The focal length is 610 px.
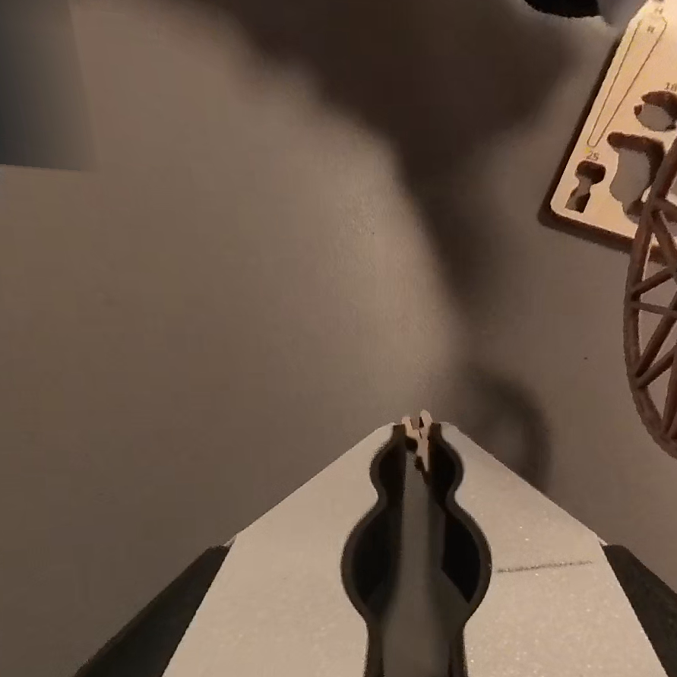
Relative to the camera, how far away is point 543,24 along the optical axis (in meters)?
0.22

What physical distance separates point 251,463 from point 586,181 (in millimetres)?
125

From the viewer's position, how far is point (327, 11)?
23.3cm

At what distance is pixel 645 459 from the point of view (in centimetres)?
14.0

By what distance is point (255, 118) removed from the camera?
0.21 metres

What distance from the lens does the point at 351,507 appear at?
0.10 meters

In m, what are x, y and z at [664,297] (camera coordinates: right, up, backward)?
(0.088, 0.010, -0.162)

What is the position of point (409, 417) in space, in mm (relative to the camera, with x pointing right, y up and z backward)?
(19, -21, -156)

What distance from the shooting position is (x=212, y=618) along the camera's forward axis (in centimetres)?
7.9

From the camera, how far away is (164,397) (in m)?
0.17

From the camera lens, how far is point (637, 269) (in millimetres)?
134

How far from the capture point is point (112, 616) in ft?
0.47

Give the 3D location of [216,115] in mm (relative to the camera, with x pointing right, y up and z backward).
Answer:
(-35, 64, -217)
